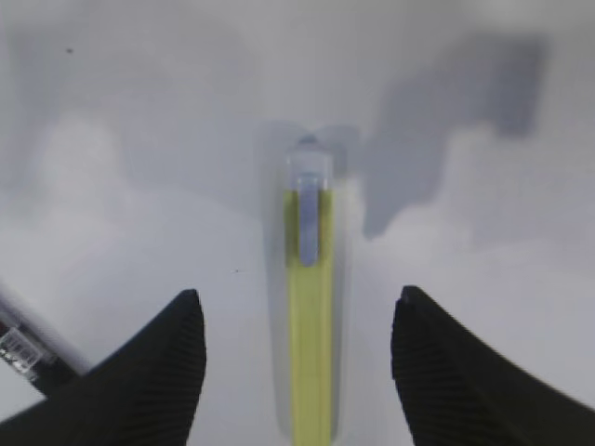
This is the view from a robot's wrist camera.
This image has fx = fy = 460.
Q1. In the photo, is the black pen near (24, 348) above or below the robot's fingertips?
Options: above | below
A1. below

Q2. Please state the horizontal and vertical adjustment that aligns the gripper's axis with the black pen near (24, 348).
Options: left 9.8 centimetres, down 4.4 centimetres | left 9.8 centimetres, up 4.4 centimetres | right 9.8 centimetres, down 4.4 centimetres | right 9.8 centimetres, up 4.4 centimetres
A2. left 9.8 centimetres, down 4.4 centimetres

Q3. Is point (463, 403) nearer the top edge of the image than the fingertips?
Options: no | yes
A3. no

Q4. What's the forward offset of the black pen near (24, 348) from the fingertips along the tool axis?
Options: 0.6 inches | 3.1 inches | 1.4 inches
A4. 1.4 inches

